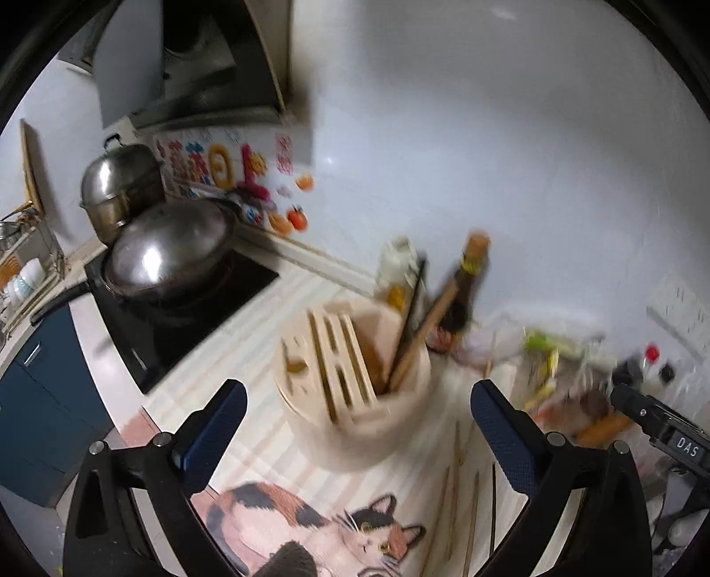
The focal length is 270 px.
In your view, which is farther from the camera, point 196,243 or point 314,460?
point 196,243

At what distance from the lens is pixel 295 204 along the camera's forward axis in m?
0.553

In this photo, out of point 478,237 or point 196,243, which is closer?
point 478,237

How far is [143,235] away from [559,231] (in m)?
0.711

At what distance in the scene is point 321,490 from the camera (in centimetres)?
31.0

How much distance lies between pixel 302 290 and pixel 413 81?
0.461m

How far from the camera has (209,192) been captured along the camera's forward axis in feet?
2.293

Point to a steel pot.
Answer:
[120,187]

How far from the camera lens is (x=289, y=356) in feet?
0.774

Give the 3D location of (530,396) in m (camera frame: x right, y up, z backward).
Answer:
(0.266, -0.145, -0.339)

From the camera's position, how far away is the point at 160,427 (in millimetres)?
333

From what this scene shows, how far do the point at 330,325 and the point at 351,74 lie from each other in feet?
1.236

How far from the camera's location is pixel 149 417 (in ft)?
1.109

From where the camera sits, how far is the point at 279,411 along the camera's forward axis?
392 millimetres

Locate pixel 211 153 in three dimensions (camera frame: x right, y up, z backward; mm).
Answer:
(-396, 404, -586)

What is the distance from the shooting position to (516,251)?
1.193 feet

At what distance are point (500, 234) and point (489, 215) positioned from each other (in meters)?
0.035

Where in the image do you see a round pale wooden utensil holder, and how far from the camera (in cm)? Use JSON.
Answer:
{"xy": [355, 391], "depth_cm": 21.6}

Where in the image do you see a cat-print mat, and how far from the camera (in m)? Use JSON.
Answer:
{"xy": [320, 528], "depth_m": 0.268}

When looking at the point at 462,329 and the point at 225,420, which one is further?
the point at 462,329

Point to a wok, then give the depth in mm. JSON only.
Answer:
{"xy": [169, 249], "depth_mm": 413}
